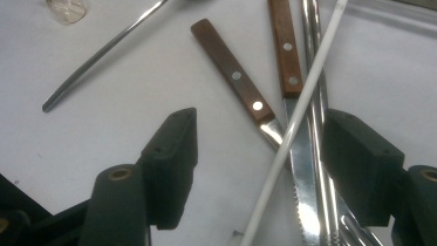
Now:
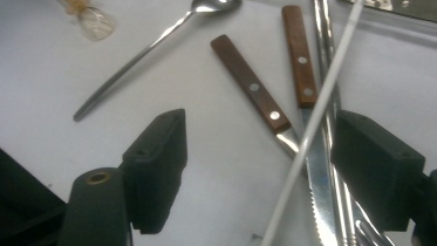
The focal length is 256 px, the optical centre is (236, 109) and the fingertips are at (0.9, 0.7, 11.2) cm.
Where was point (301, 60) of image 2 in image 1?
[287, 47]
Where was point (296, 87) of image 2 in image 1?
[281, 75]
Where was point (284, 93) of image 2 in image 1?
[267, 82]
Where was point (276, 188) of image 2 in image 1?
[258, 182]
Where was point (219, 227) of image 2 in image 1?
[199, 224]
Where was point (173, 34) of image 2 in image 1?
[151, 18]
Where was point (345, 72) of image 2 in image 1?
[331, 59]
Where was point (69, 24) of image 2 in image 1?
[37, 5]
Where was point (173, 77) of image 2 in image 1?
[151, 65]
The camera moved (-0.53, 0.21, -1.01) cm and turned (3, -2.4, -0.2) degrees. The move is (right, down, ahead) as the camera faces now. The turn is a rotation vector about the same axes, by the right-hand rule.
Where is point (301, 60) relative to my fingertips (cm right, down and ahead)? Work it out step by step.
Same point in image 1: (287, 47)
Lens distortion: small
Without the rotation = (287, 47) rotated by (-3, 2.4, 0.2) degrees = (298, 61)
Disparity in x = 298 - 301 = -3 px, too small to triangulate
Estimated depth ≈ 18.3 cm
Right of the camera = (x - centre x) · depth / focal length = (301 - 236) · 18.3 / 256 = 4.6 cm
Down from the camera = (y - centre y) · depth / focal length = (60 - 109) · 18.3 / 256 = -3.5 cm
Offset = (right, down, depth) - fingertips = (4.6, -3.5, 18.3) - (0.9, 0.7, 11.2) = (3.7, -4.2, 7.1) cm
Between the fingers? no
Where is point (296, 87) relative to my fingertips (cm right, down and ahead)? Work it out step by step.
Same point in image 1: (281, 75)
Lens distortion: small
Without the rotation = (281, 75) rotated by (-3, 2.4, 0.2) degrees = (292, 89)
Disparity in x = 292 - 296 = -4 px, too small to triangulate
Estimated depth ≈ 17.5 cm
Right of the camera = (x - centre x) · depth / focal length = (296 - 236) · 17.5 / 256 = 4.1 cm
Down from the camera = (y - centre y) · depth / focal length = (87 - 109) · 17.5 / 256 = -1.5 cm
Offset = (right, down, depth) - fingertips = (4.1, -1.5, 17.5) - (0.9, 0.7, 11.2) = (3.2, -2.2, 6.3) cm
Between the fingers? no
